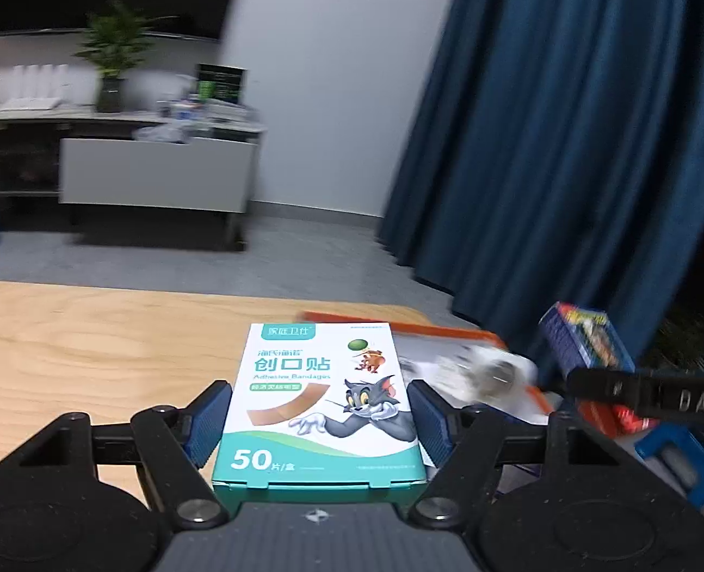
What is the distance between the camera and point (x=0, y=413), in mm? 212 mm
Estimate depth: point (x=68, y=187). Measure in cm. 96.9 cm
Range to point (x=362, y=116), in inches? 66.4 in
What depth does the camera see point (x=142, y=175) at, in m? 1.068 m
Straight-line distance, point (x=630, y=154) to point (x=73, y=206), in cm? 185.0 cm
